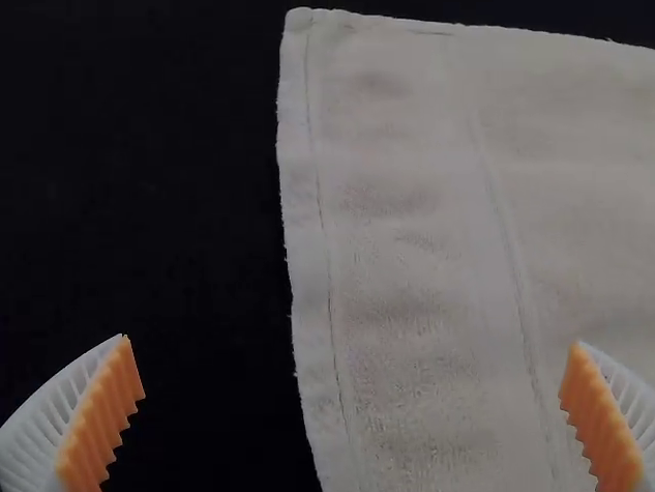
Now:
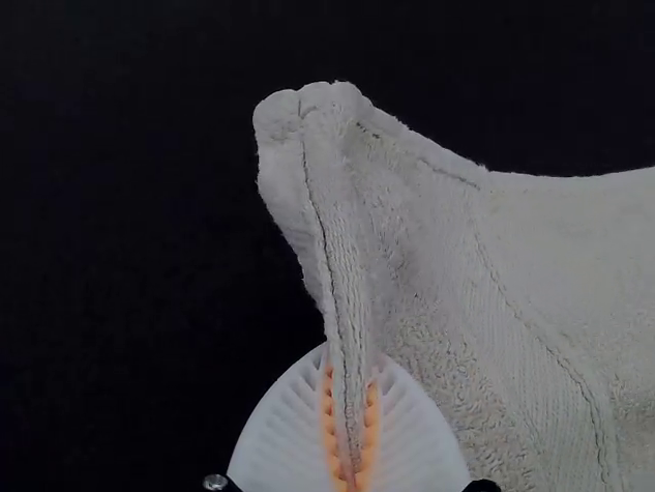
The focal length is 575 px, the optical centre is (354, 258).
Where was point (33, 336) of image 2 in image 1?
[131, 57]
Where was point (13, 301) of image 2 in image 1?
[120, 39]
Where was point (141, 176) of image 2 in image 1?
out of view
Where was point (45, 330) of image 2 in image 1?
[141, 55]
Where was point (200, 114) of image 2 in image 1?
out of view
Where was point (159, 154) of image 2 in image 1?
out of view
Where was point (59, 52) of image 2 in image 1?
out of view
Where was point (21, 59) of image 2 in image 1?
out of view
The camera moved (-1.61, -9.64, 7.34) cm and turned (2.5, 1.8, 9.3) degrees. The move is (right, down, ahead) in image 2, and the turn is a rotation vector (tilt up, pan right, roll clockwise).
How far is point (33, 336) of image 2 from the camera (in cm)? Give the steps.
Match in image 1: (131, 57)
Lens distortion: too large to triangulate
Depth by eye ≈ 17.3 cm
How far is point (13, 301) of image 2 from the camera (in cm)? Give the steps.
Match in image 1: (120, 39)
Lens distortion: too large to triangulate
Depth by eye ≈ 17.8 cm
